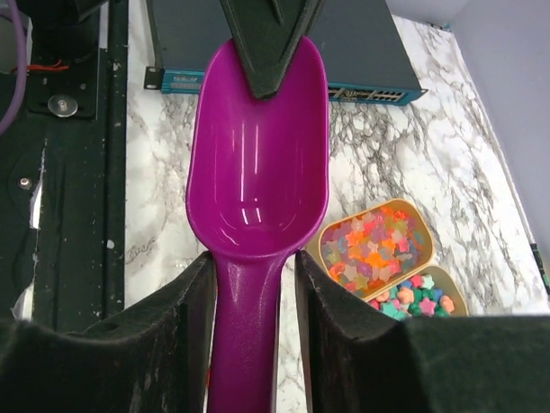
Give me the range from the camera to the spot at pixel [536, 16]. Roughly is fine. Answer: 69 centimeters
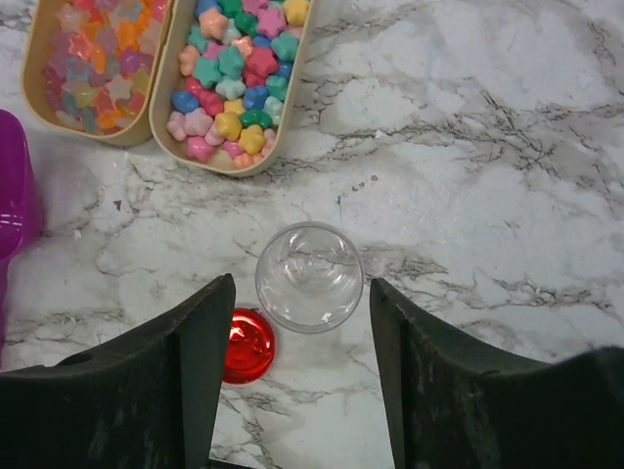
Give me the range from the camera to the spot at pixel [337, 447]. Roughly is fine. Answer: 34 centimeters
